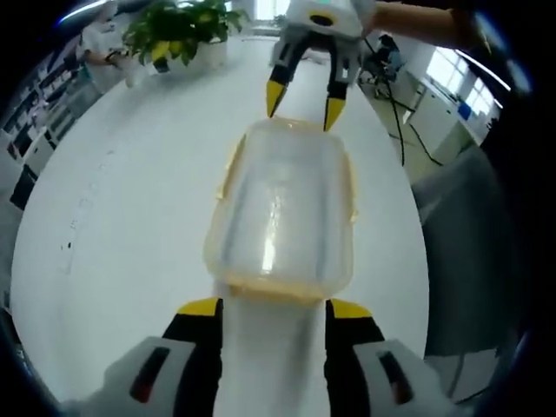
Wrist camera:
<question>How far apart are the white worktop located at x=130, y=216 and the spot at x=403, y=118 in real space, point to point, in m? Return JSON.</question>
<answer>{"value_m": 3.747}</answer>
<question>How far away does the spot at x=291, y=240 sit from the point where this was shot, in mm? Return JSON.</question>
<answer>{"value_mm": 210}</answer>
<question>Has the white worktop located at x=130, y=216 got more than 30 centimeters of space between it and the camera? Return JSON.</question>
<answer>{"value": false}</answer>
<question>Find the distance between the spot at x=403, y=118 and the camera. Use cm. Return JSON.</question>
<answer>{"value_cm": 236.3}</answer>
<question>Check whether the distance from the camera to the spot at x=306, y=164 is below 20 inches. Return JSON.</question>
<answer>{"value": true}</answer>
